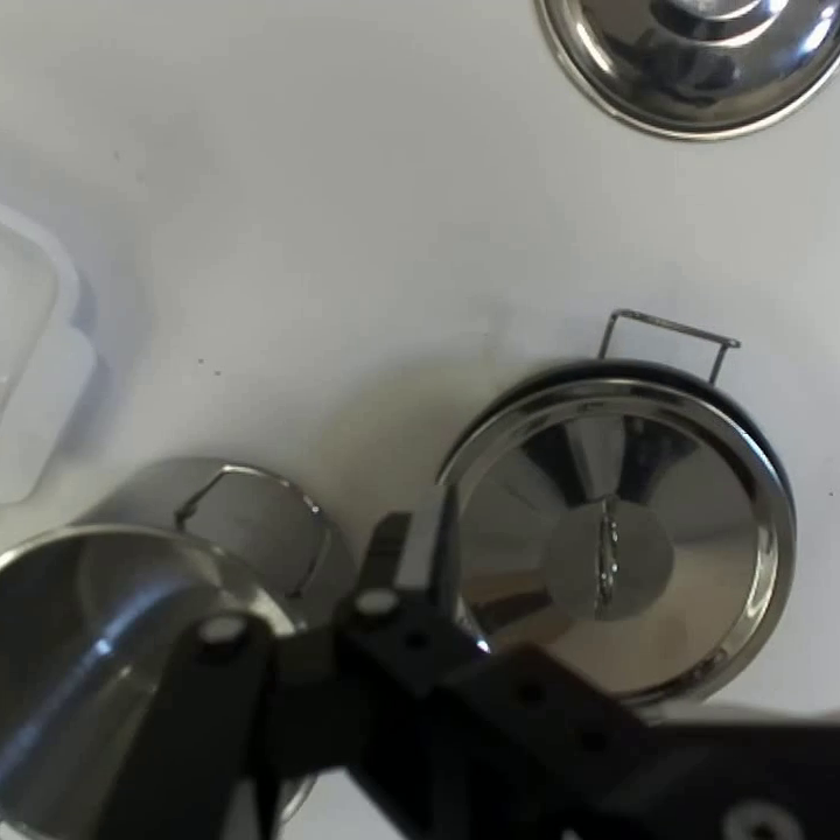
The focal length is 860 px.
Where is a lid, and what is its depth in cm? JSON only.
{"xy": [700, 68], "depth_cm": 23.7}
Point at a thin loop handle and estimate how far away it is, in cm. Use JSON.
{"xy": [727, 342], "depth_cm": 25.5}
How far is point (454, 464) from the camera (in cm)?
23.6
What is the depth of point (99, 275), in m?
0.251
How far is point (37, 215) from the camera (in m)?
0.247
